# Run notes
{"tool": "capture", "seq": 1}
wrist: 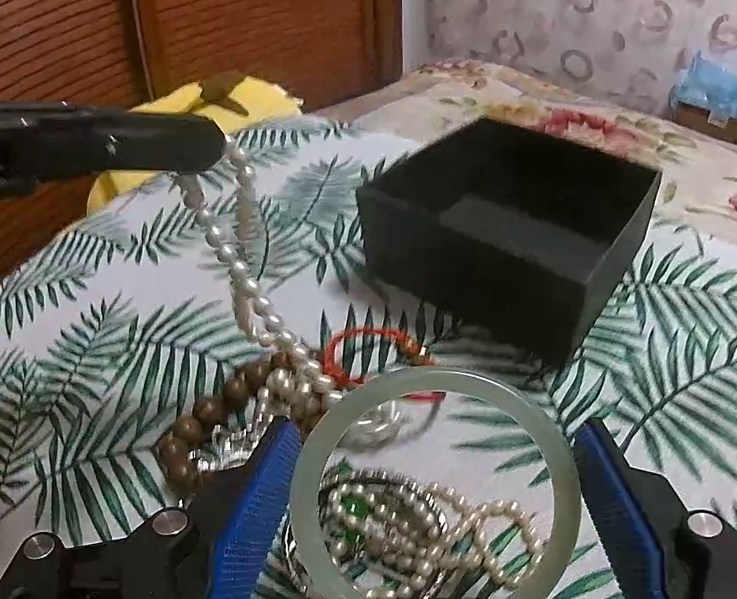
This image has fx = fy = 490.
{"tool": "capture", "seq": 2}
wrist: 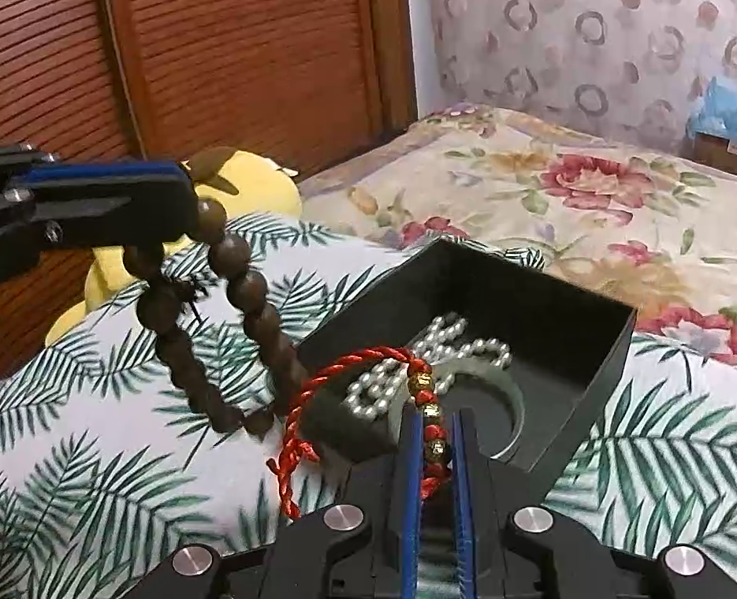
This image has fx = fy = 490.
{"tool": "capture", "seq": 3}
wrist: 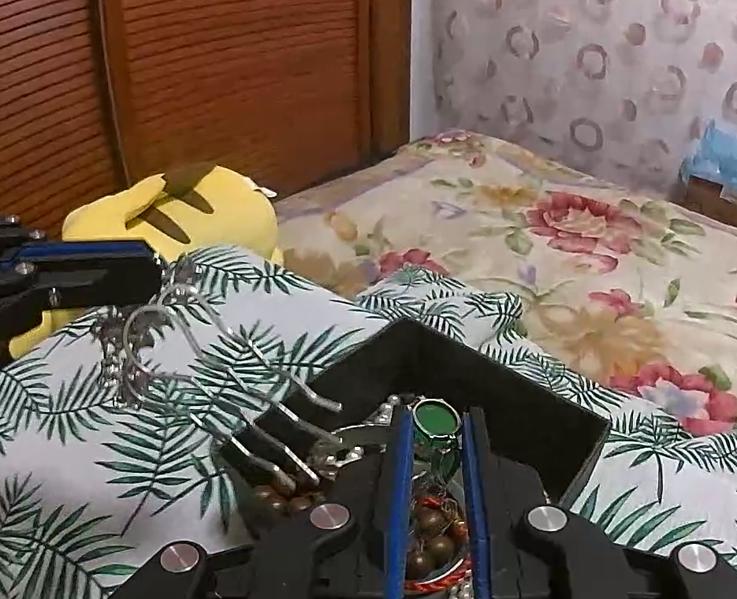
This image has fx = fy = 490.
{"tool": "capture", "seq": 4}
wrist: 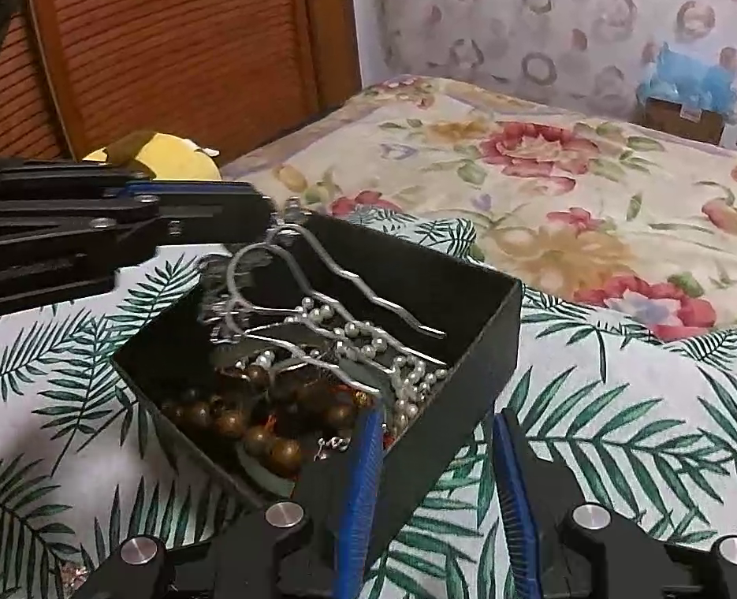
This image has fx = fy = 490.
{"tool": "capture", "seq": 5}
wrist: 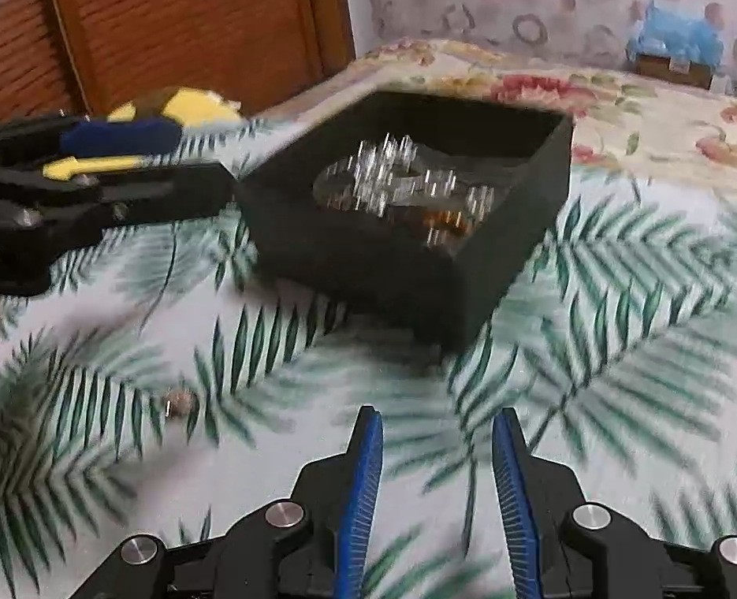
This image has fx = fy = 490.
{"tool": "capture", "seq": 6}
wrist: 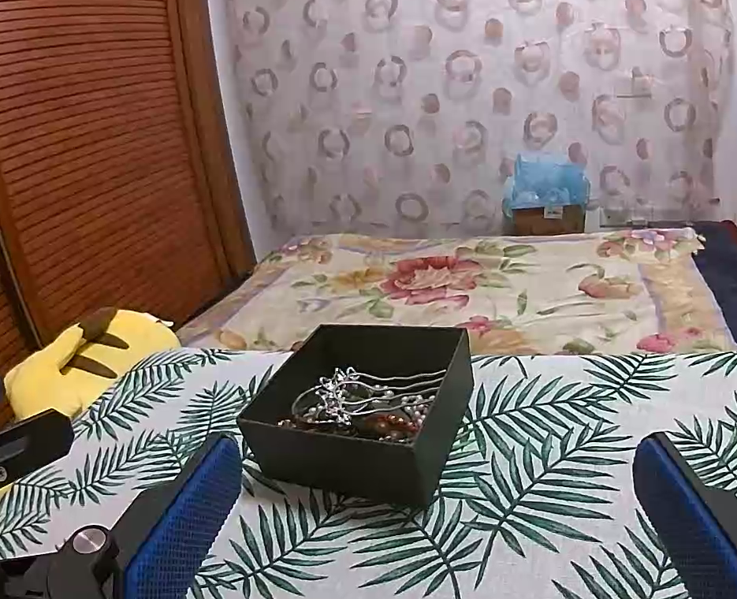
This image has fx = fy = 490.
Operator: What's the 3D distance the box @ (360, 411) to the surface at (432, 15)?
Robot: 201.0 cm
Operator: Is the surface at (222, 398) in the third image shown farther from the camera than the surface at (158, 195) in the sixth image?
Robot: No
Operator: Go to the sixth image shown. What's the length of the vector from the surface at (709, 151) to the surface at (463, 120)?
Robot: 111.1 cm
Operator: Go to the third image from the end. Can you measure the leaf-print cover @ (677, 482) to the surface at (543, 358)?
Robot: 8.8 cm
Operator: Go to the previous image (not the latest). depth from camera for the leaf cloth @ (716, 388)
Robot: 15.7 cm
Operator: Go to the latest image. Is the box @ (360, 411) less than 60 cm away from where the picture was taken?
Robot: Yes
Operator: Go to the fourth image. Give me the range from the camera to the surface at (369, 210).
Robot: 87.2 cm
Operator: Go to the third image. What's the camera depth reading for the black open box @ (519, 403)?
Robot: 22.4 cm
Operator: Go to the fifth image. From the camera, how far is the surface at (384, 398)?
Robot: 19.2 cm
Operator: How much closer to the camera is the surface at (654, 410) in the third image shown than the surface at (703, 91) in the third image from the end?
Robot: 80.1 cm
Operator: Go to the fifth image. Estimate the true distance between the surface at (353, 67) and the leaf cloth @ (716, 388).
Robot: 134.2 cm
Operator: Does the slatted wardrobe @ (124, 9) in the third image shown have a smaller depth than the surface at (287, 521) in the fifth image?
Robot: No
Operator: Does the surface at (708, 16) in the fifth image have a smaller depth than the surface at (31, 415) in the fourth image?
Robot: No
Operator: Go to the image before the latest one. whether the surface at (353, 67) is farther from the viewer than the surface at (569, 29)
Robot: No
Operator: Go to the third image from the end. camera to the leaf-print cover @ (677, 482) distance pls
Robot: 16.0 cm
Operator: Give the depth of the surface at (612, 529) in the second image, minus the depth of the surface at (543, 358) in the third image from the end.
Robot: -3.8 cm
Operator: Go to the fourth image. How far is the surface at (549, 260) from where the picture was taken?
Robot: 70.5 cm
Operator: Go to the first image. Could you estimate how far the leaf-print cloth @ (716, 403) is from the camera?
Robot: 18.6 cm
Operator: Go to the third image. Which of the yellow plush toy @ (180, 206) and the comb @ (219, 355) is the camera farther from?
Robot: The yellow plush toy
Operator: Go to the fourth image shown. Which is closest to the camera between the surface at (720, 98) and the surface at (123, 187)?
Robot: The surface at (123, 187)
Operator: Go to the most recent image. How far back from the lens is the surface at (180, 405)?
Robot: 44.2 cm
